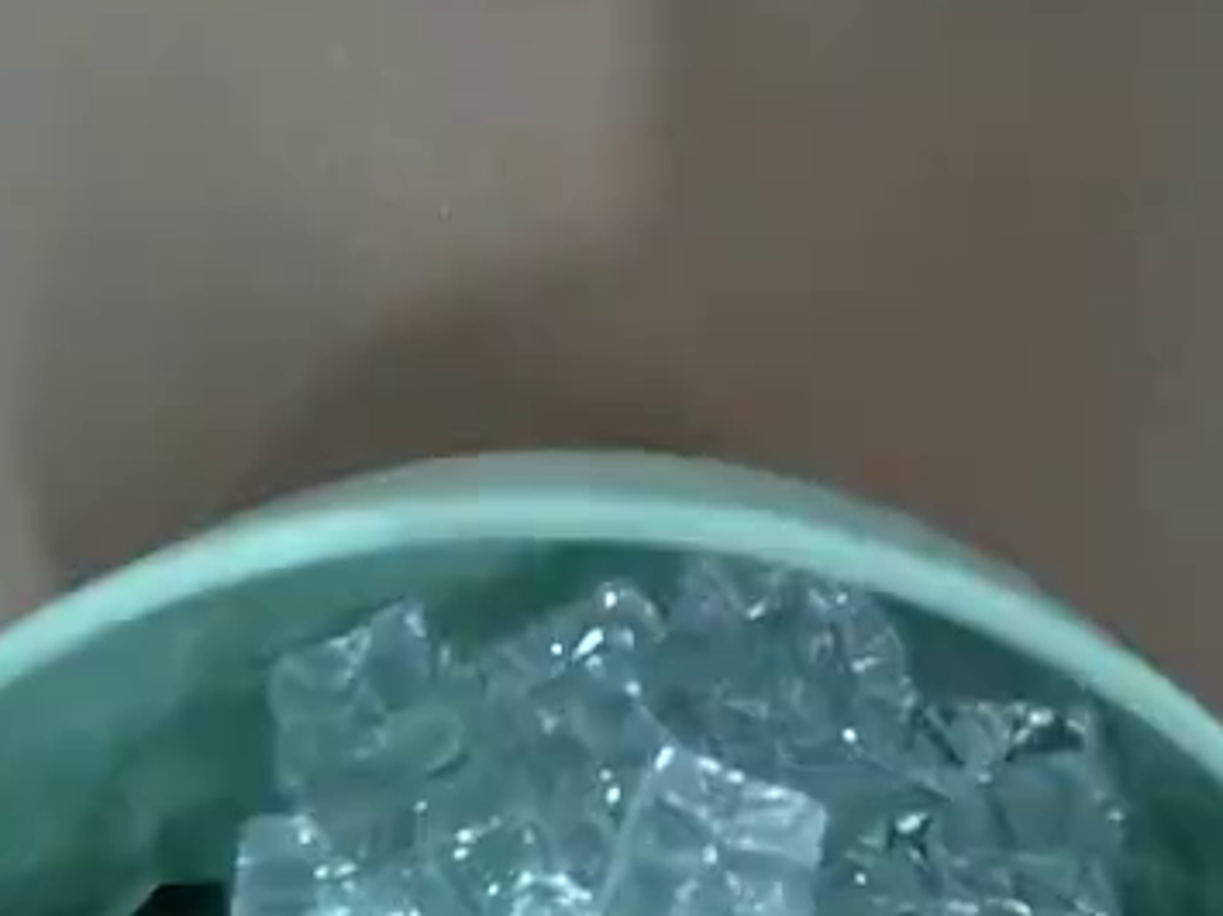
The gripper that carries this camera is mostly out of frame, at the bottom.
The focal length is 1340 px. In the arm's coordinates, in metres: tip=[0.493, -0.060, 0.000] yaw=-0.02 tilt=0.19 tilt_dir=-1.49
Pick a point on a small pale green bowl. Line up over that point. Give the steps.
Small pale green bowl: pixel (84, 762)
Spot straight below the gripper: (634, 906)
Error right in the image ~ -0.047 m
Error up in the image ~ 0.035 m
Image right, in the arm's axes = (cos(yaw), sin(yaw)) = (cos(-0.02), sin(-0.02)) = (1.000, -0.020)
Image up, in the arm's axes = (-sin(yaw), cos(yaw)) = (0.020, 1.000)
Move = error right * image right + error up * image up = -0.047 * (1.000, -0.020) + 0.035 * (0.020, 1.000) = (-0.046, 0.036) m
New position = tip + move = (0.493, -0.060) + (-0.046, 0.036) = (0.447, -0.024) m
Length of the move = sqrt((-0.046)**2 + 0.036**2) = 0.058 m
Lined up before moving (within 0.02 m)? 0.058 >= 0.02, so no
